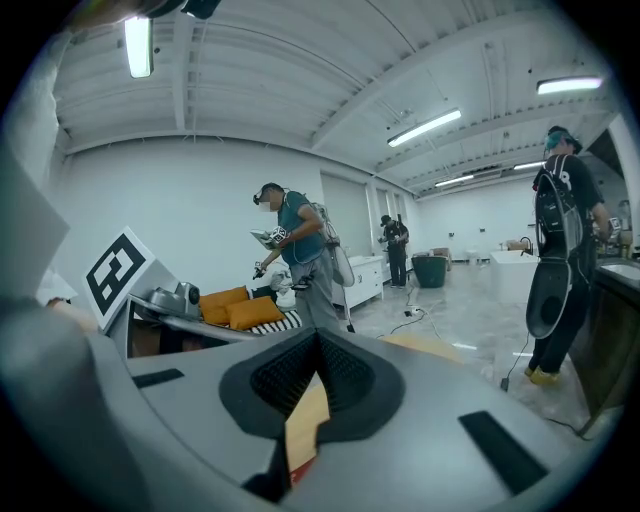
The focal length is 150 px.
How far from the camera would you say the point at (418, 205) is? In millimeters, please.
Around 4807 millimeters.

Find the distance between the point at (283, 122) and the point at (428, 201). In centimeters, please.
The distance is about 513.1 centimeters.

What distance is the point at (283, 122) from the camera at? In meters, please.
Somewhere near 1.770 meters.

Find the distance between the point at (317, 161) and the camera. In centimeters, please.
It's roughly 257.5 centimeters from the lens.

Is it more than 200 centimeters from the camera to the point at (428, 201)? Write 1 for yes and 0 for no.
1

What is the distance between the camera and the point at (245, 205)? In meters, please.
I'd estimate 1.832 meters.

